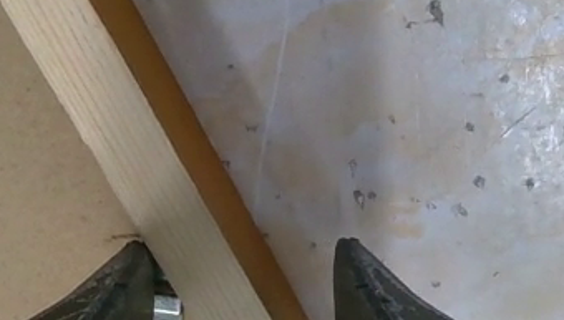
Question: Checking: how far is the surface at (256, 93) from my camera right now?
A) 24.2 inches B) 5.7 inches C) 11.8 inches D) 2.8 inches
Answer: B

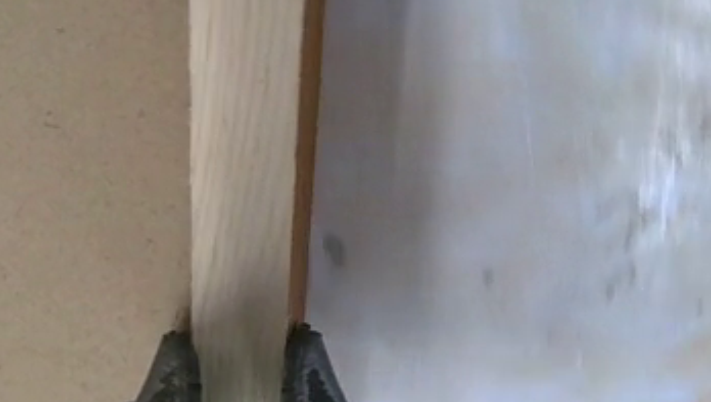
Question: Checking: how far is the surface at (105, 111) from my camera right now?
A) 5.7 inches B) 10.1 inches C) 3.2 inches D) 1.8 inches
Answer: A

